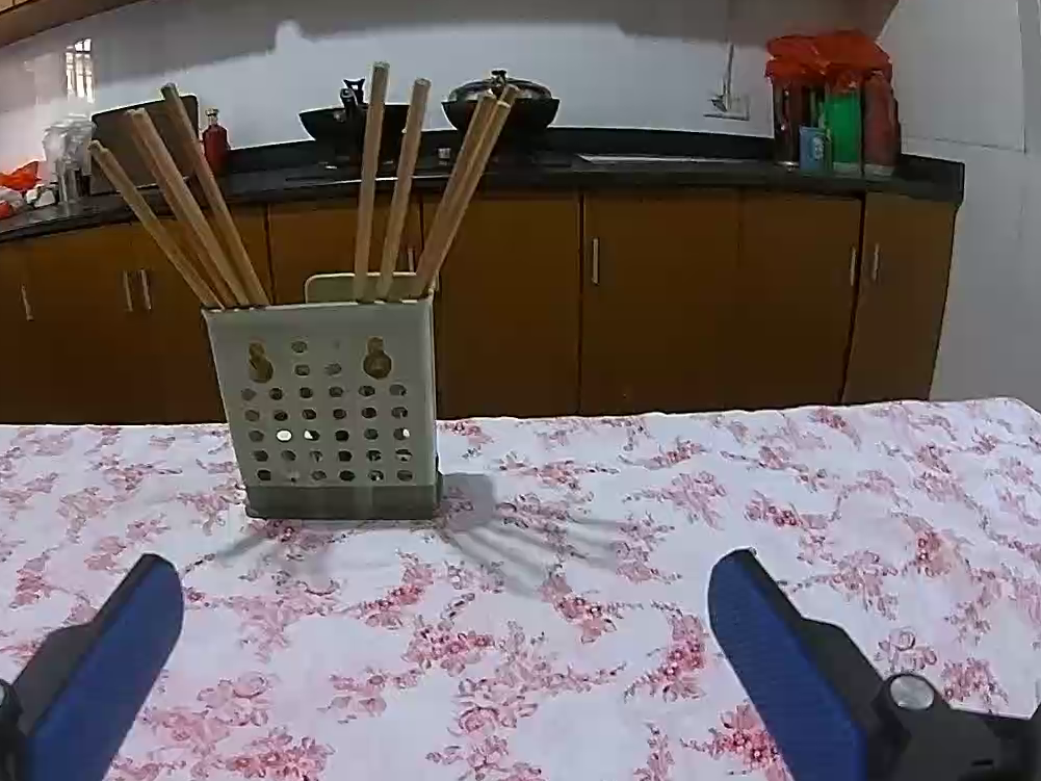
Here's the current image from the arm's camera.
Input: If someone slid the pale perforated utensil holder located at x=327, y=384 over to the red-flowered cloth located at x=471, y=750, would it travel up or down in the frame?
Output: down
Input: right or left: where does the red-flowered cloth located at x=471, y=750 have to go to get to the chopstick located at x=245, y=270?
Output: left
Input: relative to the chopstick located at x=245, y=270, is the red-flowered cloth located at x=471, y=750 down or up in the photo
Output: down
Input: In this wrist-camera image, is the pale perforated utensil holder located at x=327, y=384 farther from the camera than the red-flowered cloth located at x=471, y=750 or closer to it?
Output: farther
Input: Check this for me: is the pale perforated utensil holder located at x=327, y=384 narrower than 5.4 centimetres?
Output: no
Input: which direction does the pale perforated utensil holder located at x=327, y=384 have to move sideways to be centered in the pic?
Output: right
